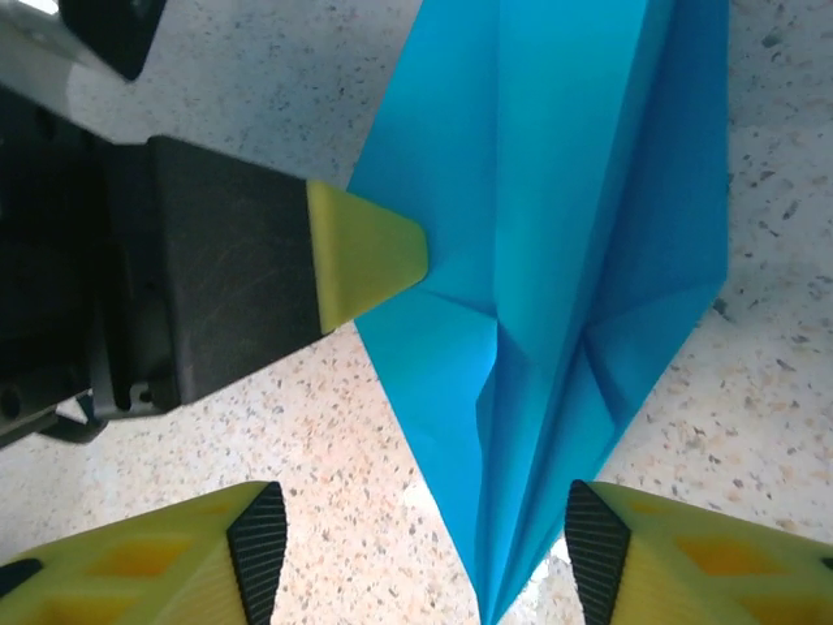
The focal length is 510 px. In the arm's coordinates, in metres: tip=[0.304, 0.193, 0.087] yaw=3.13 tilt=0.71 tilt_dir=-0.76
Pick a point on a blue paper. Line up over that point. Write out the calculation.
Blue paper: at (562, 228)
Going straight down, the gripper lands at: (528, 444)
Gap right in the image ≈ 0.011 m
Gap up in the image ≈ 0.057 m
Image right, in the arm's axes = (cos(yaw), sin(yaw)) = (cos(3.13), sin(3.13)) = (-1.000, 0.012)
Image up, in the arm's axes = (-sin(yaw), cos(yaw)) = (-0.012, -1.000)
Move = gap right × image right + gap up × image up = 0.011 × (-1.000, 0.012) + 0.057 × (-0.012, -1.000) = (-0.012, -0.057) m
New position = tip + move = (0.304, 0.193) + (-0.012, -0.057) = (0.292, 0.136) m
Distance to move = √((-0.012)² + (-0.057)²) = 0.058 m
Lined up already (within 0.02 m)? 0.058 ≥ 0.02, so no
